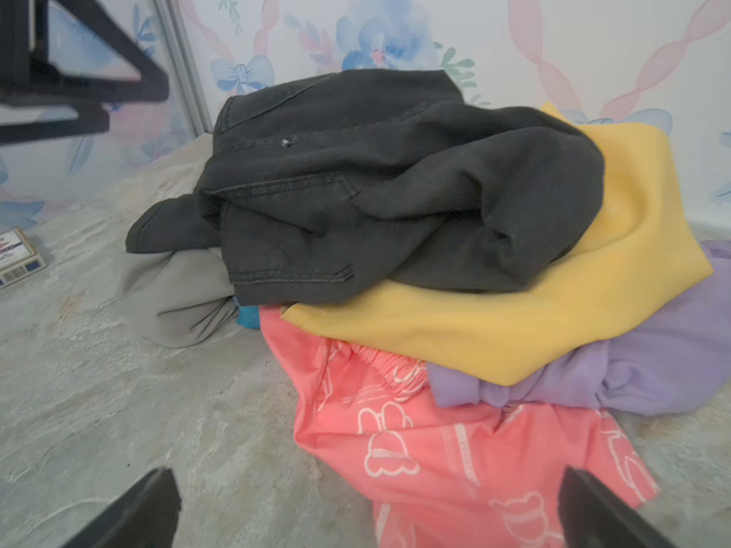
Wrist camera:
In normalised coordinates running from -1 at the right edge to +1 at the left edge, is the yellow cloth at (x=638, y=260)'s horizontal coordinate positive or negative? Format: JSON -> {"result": "negative"}
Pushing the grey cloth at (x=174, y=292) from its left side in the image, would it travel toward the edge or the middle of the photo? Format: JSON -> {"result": "the middle"}
